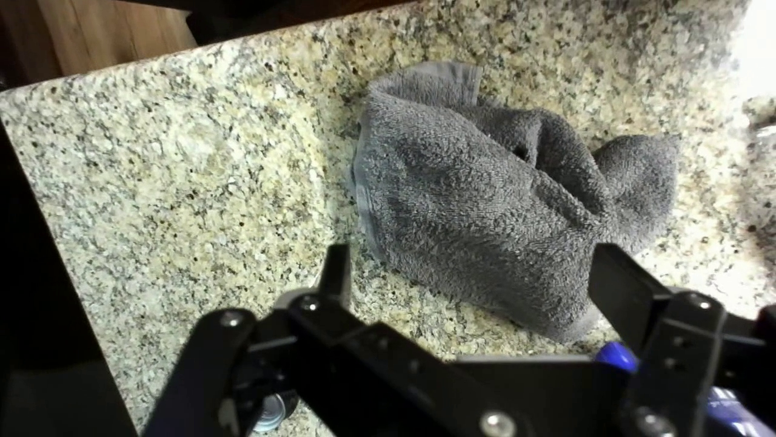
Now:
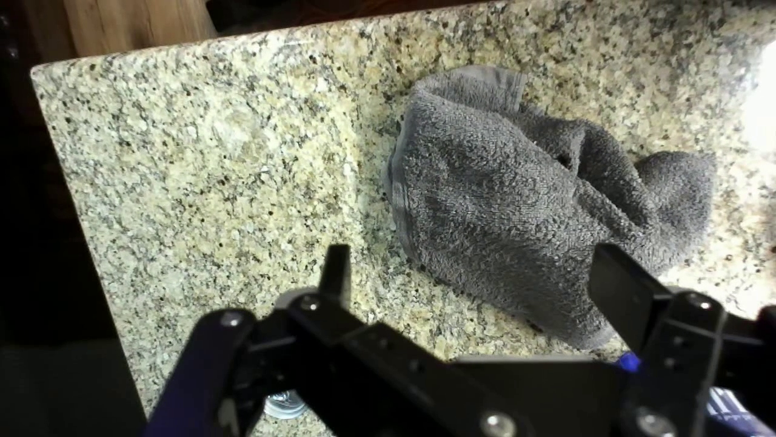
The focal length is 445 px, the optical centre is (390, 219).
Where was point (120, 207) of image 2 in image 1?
[94, 227]
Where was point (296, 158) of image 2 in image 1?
[261, 167]
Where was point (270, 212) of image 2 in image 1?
[241, 223]
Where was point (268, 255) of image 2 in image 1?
[243, 266]
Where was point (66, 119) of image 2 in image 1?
[33, 143]
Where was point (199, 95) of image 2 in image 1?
[160, 110]
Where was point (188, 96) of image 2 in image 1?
[149, 112]
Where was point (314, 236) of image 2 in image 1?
[286, 244]
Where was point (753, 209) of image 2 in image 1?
[725, 188]
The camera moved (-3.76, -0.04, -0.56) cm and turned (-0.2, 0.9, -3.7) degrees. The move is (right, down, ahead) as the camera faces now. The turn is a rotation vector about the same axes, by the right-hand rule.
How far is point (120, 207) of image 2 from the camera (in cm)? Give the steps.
Match in image 1: (94, 227)
Lens distortion: small
With the camera's turn undone = (94, 227) rotated by (0.2, -0.9, 3.7) degrees = (84, 206)
Shift in x = 84 - 120 = -36 px
Pixels from centre = 84 - 390 = -306 px
Depth = (focal length · move right - pixels from centre · move ahead) / shift = (445 · (-3.76) - (-306) · (-0.56)) / (-36) = (-1673.2 - 171.36) / (-36) = -1844.56 / (-36) = 51.2 cm
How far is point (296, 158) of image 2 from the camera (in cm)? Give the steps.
Match in image 1: (261, 167)
Lens distortion: small
With the camera's turn undone = (261, 167) rotated by (0.2, -0.9, 3.7) degrees = (257, 157)
Shift in x = 257 - 296 = -39 px
Pixels from centre = 257 - 390 = -133 px
Depth = (focal length · move right - pixels from centre · move ahead) / shift = (445 · (-3.76) - (-133) · (-0.56)) / (-39) = (-1673.2 - 74.48) / (-39) = -1747.68 / (-39) = 44.8 cm
